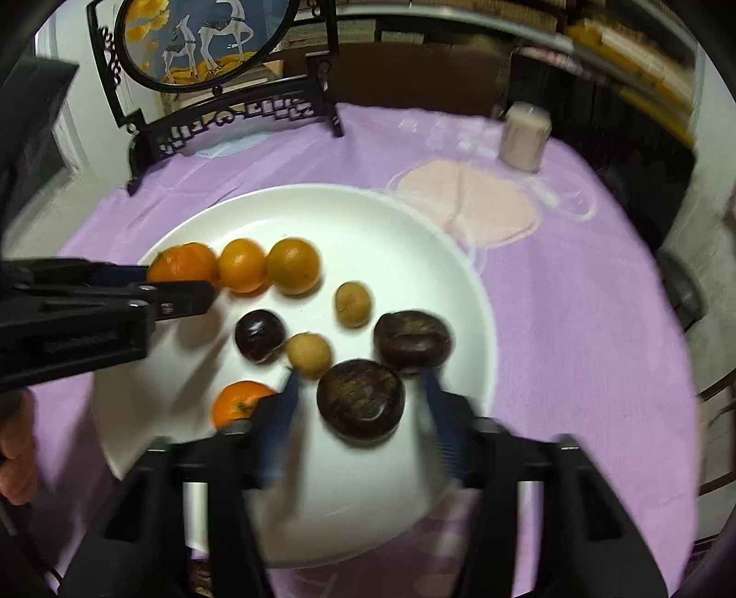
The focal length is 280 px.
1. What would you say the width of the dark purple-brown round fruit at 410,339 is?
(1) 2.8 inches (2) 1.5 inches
2
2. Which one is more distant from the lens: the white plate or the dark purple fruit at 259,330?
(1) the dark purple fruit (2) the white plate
1
